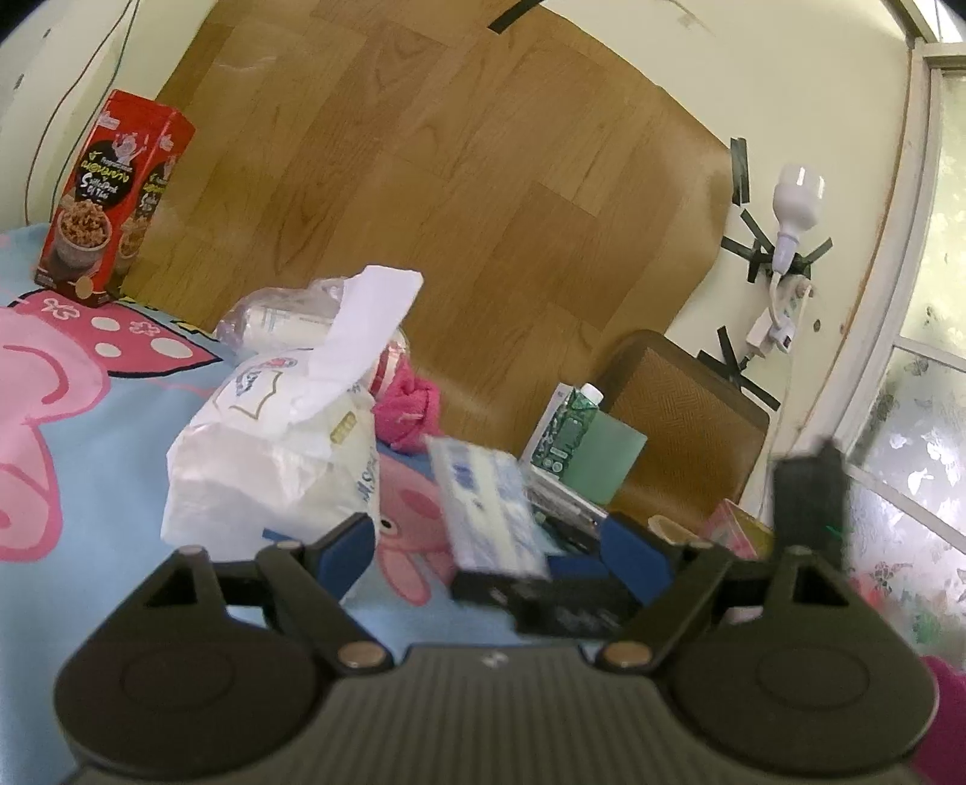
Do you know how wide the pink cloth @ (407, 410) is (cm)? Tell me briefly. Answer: Close to 5.4 cm.
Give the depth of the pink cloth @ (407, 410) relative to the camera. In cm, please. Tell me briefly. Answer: Estimated at 36.9 cm.
